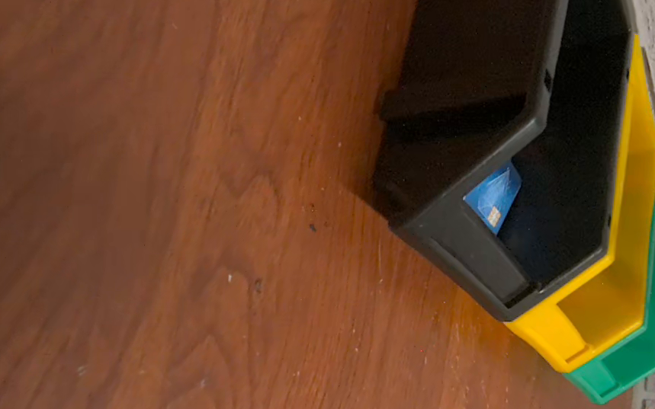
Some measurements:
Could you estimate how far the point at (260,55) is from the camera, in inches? About 7.9 inches.
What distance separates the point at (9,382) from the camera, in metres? The depth is 0.135 metres.
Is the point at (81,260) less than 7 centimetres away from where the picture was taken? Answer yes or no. no
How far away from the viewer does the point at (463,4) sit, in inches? Its depth is about 9.9 inches.
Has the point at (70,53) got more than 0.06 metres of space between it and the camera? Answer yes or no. yes
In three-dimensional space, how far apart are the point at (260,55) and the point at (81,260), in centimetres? Around 9.2 centimetres, point to point.
